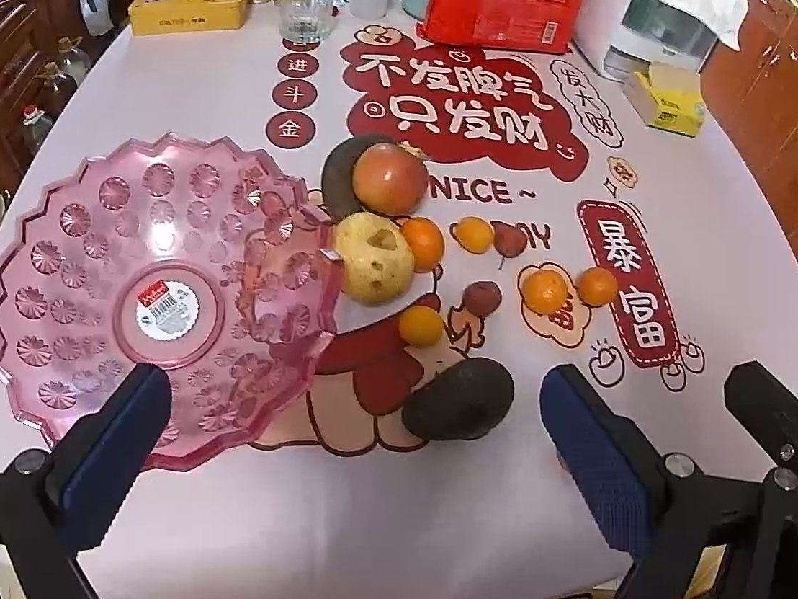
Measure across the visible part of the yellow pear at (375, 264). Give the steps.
Real span ≈ 7.1 cm
Edges: (365, 213), (383, 302)
Span in the image = √((383 − 365)² + (302 − 213)²) = 91 px
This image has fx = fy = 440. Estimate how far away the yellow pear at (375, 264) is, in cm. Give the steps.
Distance from the camera = focal length × real span / span in the image = 440 × 7.1 / 91 = 34.3 cm
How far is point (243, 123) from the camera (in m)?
0.482
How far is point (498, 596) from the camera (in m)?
0.237
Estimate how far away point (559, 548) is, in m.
0.258
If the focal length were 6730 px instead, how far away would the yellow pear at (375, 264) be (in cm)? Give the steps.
Distance from the camera = focal length × real span / span in the image = 6730 × 7.1 / 91 = 525.1 cm
